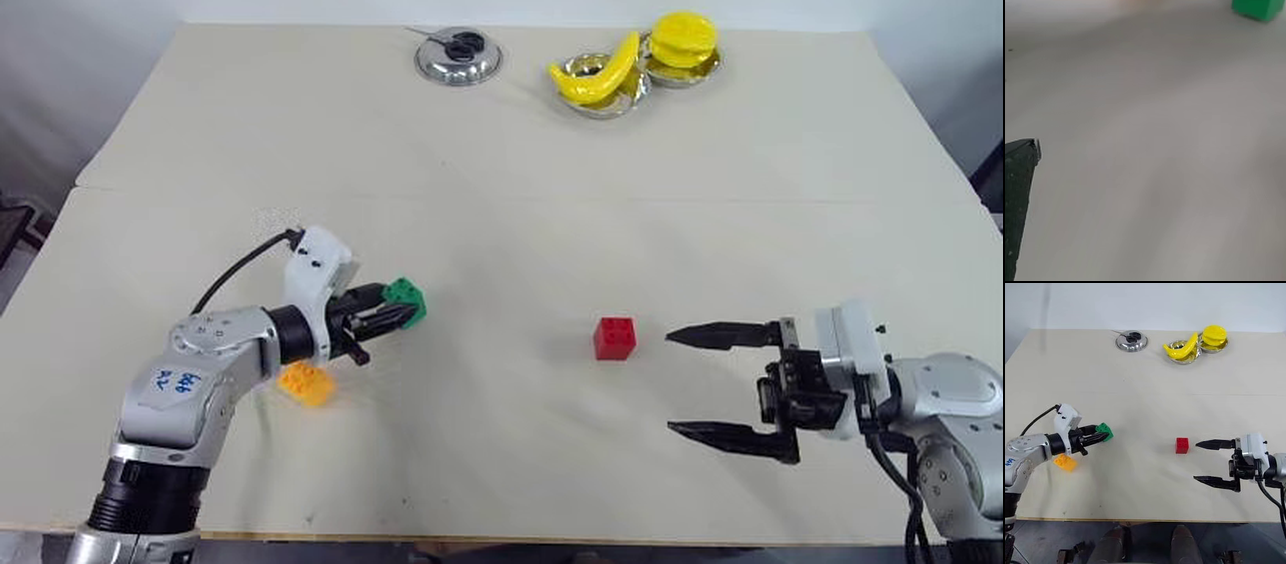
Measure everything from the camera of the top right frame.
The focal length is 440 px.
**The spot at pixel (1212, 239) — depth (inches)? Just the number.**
7.7

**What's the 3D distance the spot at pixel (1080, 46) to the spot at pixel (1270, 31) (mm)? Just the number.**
138

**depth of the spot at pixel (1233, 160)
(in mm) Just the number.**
227

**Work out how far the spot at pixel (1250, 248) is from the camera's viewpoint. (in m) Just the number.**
0.190

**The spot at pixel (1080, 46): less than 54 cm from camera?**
yes

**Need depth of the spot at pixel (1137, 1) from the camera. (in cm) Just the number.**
35.3

